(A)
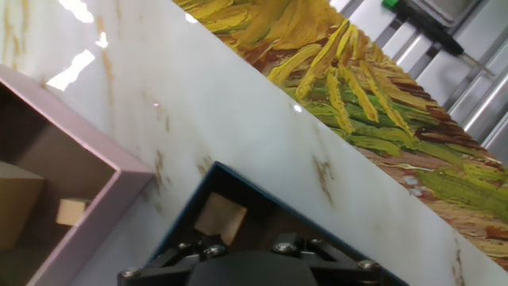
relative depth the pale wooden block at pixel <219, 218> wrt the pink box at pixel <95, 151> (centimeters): 5.5
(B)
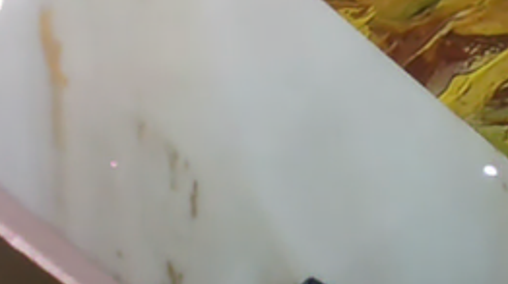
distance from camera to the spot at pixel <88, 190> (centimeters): 31.8
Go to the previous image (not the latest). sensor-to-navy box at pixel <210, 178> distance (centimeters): 29.0
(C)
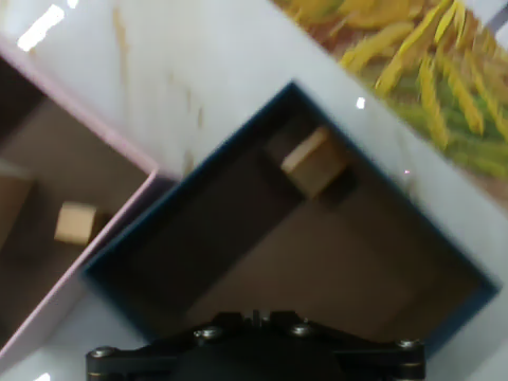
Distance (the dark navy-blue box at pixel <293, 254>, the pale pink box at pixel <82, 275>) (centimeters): 12.5
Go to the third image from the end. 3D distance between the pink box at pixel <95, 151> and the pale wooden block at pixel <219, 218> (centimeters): 10.9
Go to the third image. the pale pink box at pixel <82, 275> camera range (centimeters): 24.3
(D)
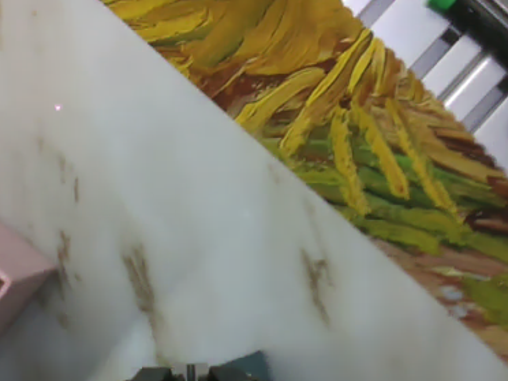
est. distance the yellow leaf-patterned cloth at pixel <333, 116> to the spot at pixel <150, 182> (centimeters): 10.5
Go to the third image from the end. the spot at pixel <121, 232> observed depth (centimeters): 31.3
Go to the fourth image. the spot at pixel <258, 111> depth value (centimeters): 33.7
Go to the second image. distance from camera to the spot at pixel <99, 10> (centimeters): 33.3
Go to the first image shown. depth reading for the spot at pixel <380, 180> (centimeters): 30.1
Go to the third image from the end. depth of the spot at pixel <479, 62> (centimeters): 31.5
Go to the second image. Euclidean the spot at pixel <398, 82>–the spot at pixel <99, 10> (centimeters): 11.2
